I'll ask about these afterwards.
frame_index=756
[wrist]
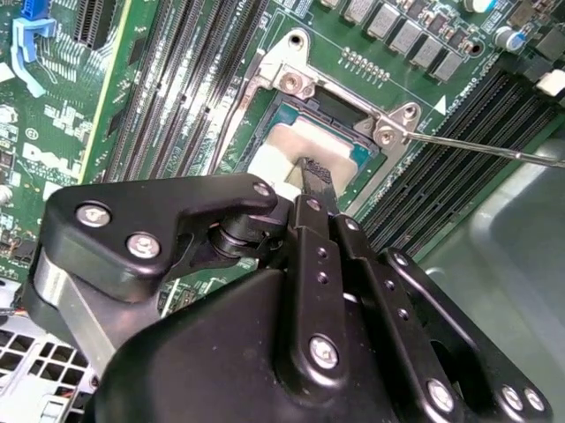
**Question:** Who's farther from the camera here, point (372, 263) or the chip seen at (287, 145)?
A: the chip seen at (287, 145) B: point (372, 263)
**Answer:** A

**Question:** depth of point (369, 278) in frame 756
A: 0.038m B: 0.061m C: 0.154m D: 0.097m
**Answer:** D

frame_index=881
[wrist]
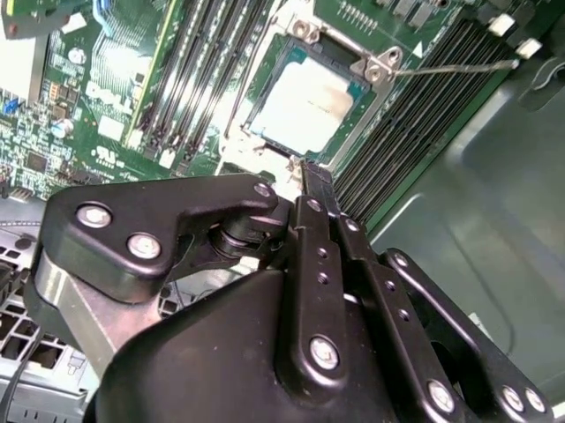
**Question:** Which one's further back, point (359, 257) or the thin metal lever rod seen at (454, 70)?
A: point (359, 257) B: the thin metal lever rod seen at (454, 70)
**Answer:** B

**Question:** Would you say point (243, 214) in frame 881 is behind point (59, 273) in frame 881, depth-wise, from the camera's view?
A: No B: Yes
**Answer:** B

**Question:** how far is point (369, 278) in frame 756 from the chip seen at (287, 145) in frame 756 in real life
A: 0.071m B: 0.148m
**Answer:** A

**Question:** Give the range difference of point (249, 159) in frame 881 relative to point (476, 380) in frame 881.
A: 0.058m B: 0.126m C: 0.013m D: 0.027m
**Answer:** B

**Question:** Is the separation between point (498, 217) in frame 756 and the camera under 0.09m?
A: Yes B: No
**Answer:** B

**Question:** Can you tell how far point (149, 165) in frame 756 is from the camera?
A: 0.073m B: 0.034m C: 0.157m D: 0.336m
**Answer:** C

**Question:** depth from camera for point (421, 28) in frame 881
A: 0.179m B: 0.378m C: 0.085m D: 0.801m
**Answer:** A

